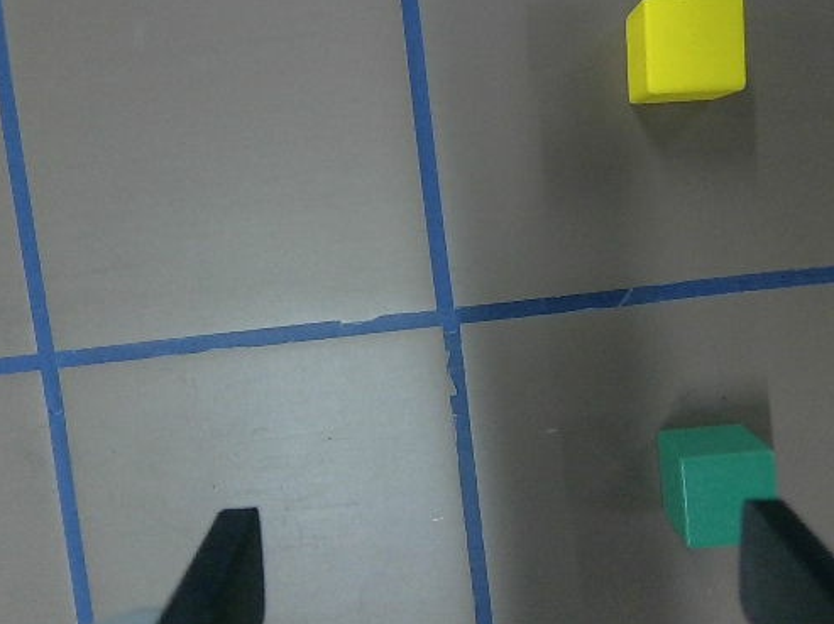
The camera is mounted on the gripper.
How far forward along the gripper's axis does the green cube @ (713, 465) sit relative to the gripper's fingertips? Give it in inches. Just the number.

9.5

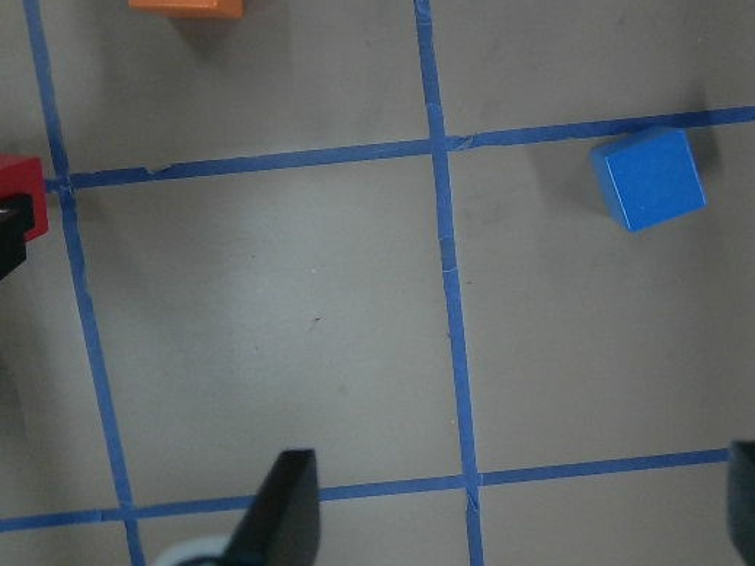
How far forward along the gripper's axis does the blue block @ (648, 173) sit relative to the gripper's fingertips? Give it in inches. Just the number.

9.6

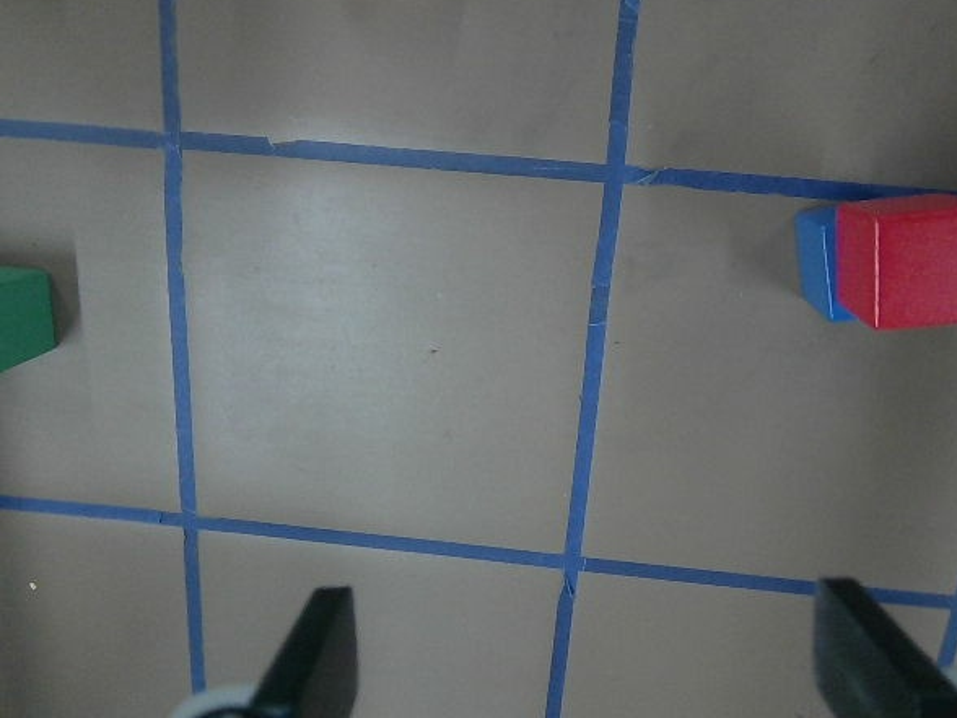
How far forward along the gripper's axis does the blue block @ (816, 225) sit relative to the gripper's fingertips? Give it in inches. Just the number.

8.6

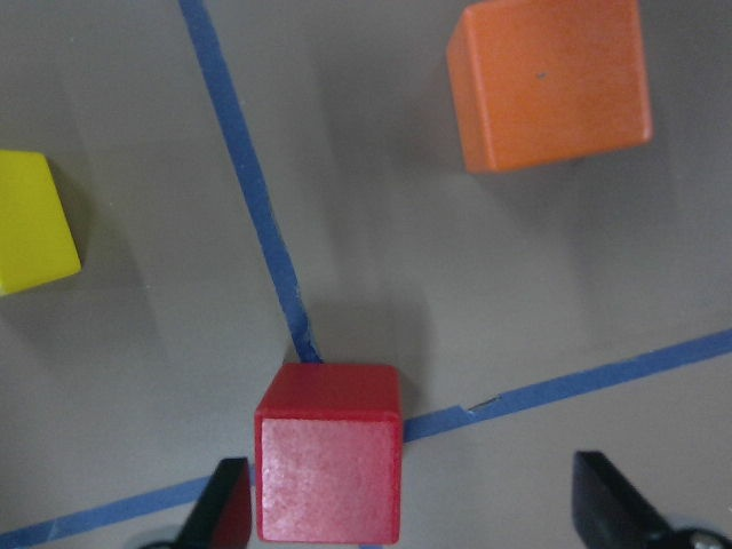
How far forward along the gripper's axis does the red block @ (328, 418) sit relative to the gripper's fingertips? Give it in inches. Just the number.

0.6

